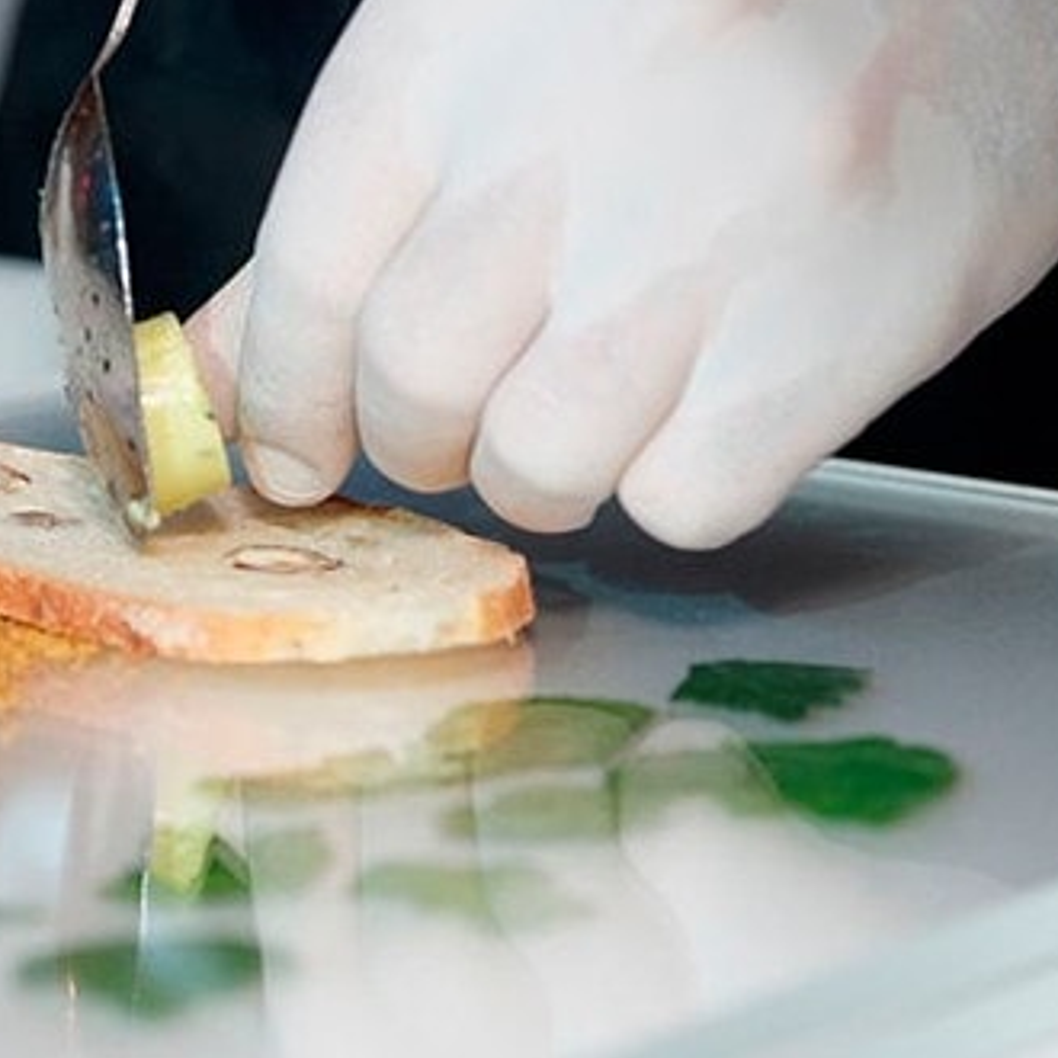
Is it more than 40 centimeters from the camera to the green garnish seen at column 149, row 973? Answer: yep
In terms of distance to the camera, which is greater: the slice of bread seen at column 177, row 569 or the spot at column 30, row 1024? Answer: slice of bread seen at column 177, row 569
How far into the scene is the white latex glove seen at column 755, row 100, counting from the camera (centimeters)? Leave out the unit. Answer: 73.3
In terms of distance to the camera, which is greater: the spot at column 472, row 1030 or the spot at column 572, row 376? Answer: spot at column 572, row 376
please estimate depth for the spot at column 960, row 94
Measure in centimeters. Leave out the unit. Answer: 74.7
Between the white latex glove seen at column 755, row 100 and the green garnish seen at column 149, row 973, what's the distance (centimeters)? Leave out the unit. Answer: 19.4
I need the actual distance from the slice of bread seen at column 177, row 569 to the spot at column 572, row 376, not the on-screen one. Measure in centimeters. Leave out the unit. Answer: 6.2
